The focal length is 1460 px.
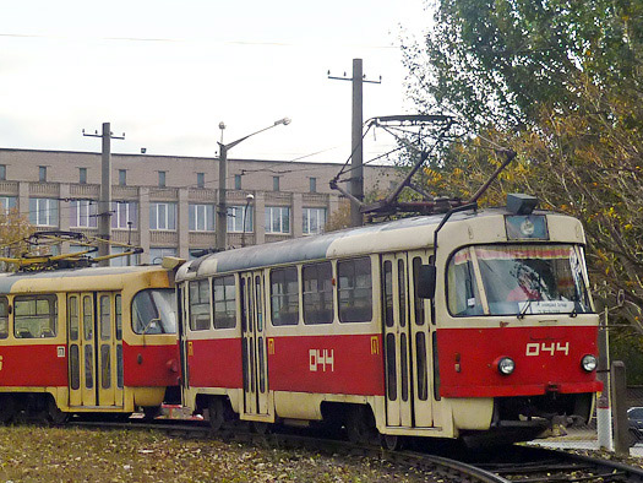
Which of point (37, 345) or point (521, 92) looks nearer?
point (521, 92)

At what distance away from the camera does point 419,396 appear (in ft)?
57.2

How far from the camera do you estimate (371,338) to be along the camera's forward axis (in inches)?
714

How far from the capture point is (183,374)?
943 inches

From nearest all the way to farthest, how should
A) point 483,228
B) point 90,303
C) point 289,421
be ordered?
point 483,228 → point 289,421 → point 90,303

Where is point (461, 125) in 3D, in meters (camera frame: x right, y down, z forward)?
(2.57, -2.14, 27.19)

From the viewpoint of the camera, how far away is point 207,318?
74.9 feet

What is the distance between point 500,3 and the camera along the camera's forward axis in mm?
21408

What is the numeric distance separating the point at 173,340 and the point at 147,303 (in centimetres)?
76

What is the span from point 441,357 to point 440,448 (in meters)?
2.48

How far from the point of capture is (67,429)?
2398 cm

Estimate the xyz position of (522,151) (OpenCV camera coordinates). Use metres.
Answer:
(3.08, -1.39, 22.67)

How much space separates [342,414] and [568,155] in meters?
5.04

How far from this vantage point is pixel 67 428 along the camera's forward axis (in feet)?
80.4

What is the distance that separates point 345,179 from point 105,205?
46.0ft

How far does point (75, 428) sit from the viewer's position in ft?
80.3

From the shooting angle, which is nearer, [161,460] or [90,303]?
[161,460]

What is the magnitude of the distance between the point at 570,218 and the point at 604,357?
27.4 ft

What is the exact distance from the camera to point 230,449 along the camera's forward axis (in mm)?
20496

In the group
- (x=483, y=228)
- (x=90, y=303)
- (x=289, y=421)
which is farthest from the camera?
(x=90, y=303)

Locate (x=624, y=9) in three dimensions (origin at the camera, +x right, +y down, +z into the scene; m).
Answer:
(3.31, -2.54, 16.18)

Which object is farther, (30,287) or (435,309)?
(30,287)

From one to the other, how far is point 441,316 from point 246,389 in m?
5.49
